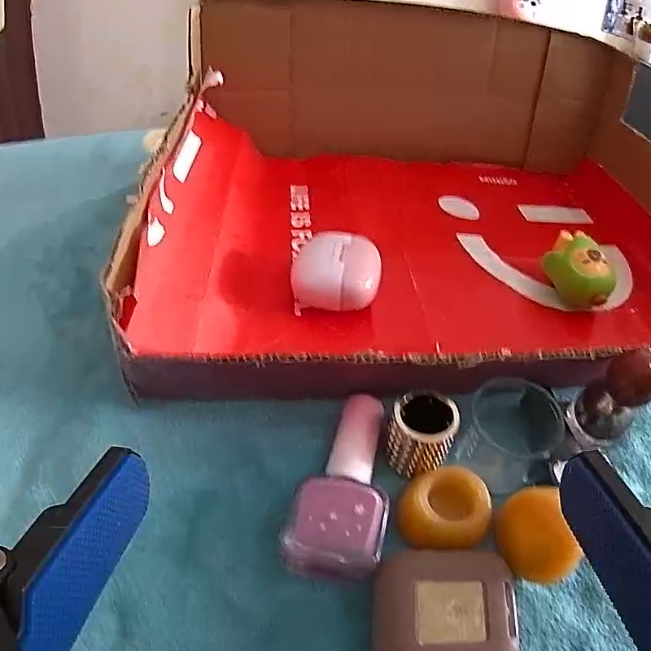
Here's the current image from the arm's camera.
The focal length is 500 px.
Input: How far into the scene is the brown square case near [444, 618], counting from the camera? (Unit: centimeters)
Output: About 13.7 centimeters.
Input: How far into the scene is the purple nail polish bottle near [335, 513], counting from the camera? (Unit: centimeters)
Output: About 16.4 centimeters.
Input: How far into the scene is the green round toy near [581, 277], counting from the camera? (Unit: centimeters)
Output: About 27.0 centimeters.
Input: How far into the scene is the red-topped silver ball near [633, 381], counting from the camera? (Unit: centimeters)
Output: About 18.8 centimeters.
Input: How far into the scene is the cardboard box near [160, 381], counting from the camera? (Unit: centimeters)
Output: About 19.6 centimeters.
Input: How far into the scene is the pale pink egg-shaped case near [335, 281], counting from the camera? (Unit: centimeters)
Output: About 25.0 centimeters.
